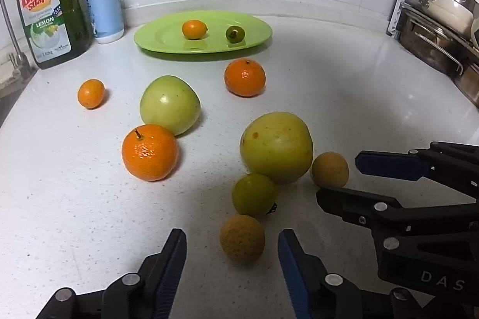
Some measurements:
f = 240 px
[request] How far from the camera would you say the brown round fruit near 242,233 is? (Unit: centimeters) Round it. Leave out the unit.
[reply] 13
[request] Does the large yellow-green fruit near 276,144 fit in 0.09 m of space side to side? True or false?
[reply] True
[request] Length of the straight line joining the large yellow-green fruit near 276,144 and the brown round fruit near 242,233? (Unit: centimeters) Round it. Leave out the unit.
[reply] 6
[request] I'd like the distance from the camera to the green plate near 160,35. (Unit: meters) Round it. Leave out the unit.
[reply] 0.33
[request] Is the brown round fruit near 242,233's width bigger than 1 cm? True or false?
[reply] True
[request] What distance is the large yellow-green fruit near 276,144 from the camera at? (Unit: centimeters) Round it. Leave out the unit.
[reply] 14
